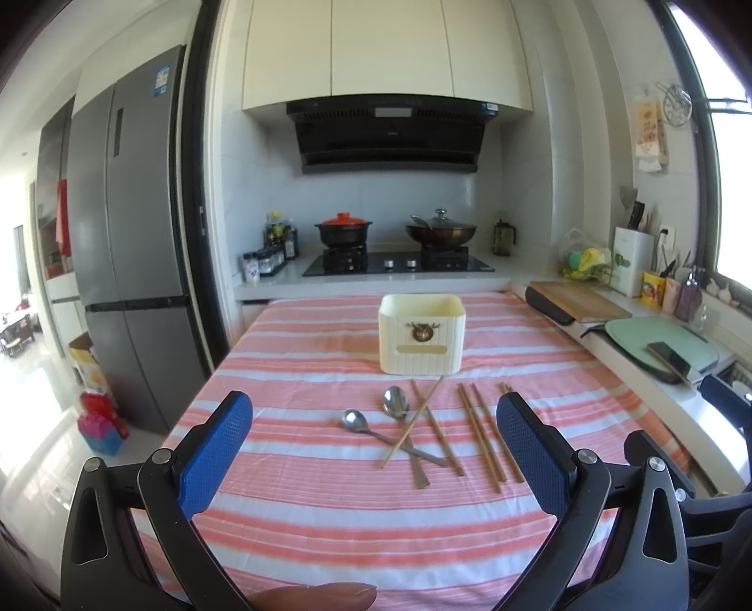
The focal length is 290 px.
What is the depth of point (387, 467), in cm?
34.6
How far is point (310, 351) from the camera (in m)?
0.647
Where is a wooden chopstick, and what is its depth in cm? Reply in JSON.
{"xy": [440, 380], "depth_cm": 52.6}
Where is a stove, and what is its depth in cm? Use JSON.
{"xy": [338, 262], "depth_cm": 119.2}
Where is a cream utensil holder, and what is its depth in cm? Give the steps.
Position in the image: (421, 329)
Edge pixels: (379, 335), (464, 335)
Span in the image = 464 - 379 = 85 px
Real span ~ 15.7 cm
Depth = focal length * real span / span in the image = 290 * 15.7 / 85 = 53.6 cm
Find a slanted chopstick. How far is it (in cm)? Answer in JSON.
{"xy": [489, 414], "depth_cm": 42.8}
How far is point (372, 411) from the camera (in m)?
0.462
